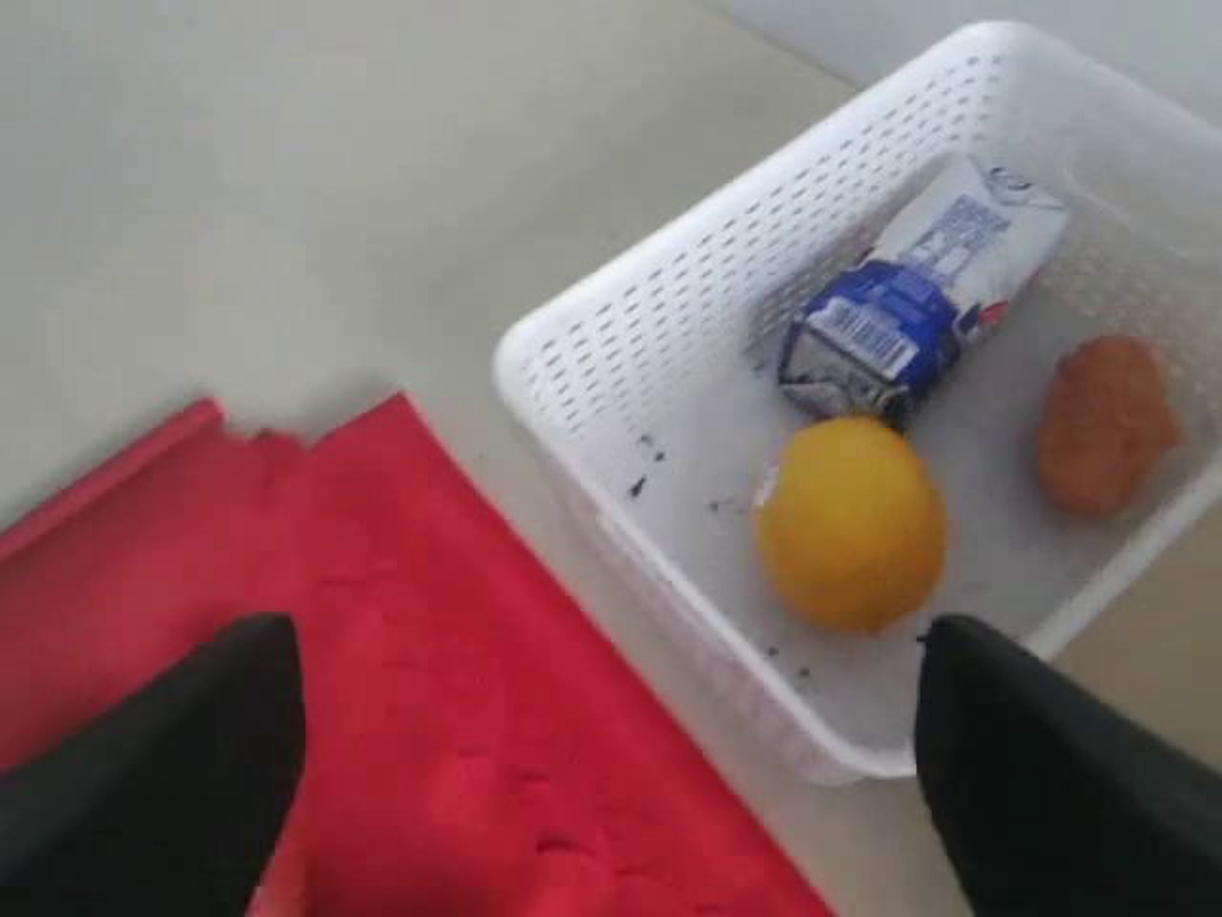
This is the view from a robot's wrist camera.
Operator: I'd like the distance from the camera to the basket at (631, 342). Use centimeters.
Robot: About 28.6 centimeters.
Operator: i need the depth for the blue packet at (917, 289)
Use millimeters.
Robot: About 293 millimeters.
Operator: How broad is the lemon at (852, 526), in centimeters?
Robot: About 5.6 centimeters.
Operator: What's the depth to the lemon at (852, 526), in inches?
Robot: About 10.2 inches.
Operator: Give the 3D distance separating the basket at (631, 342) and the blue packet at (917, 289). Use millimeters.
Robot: About 91 millimeters.
